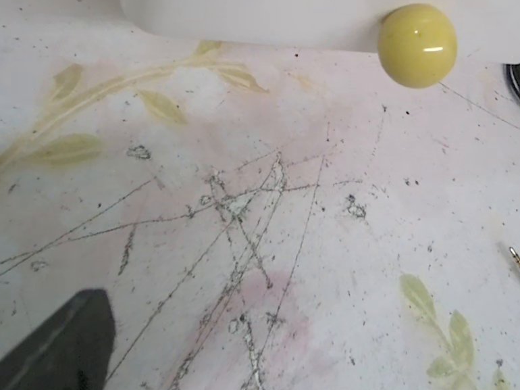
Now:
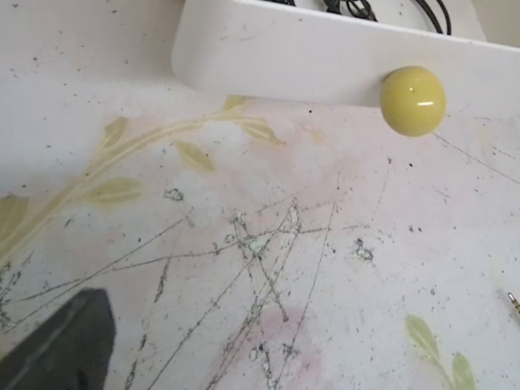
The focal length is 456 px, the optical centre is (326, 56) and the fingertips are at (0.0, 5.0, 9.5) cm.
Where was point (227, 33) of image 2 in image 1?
out of view
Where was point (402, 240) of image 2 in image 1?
[398, 194]
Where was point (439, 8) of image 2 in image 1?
out of view
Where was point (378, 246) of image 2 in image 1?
[371, 202]
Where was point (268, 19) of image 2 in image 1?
out of view
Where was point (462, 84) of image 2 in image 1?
[475, 25]
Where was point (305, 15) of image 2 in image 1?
out of view
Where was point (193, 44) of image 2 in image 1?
out of view
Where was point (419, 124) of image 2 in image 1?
[425, 74]
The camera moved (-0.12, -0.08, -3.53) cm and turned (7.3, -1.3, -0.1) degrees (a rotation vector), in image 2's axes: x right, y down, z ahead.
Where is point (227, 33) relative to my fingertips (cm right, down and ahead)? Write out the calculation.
In image 1: out of view, so can't triangulate
Estimated depth ≈ 16.3 cm
Right of the camera = (x - centre x) * depth / focal length = (227 - 326) * 16.3 / 456 = -3.5 cm
Down from the camera = (y - centre y) * depth / focal length = (33 - 56) * 16.3 / 456 = -0.8 cm
Offset = (right, down, depth) - fingertips = (-3.5, -0.8, 16.3) - (0.0, 5.0, 9.5) = (-3.5, -5.8, 6.8) cm
Would closing now pinch that exact spot? no
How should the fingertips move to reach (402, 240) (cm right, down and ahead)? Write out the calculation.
In image 1: (398, 194)
Lens distortion: small, but non-square pixels can throw off triangulation
Estimated depth ≈ 28.0 cm
Right of the camera ≈ 4.7 cm
Down from the camera ≈ 10.6 cm
Offset = (right, down, depth) - fingertips = (4.7, 10.6, 28.0) - (0.0, 5.0, 9.5) = (4.7, 5.6, 18.5) cm
Would closing now pinch that exact spot? no
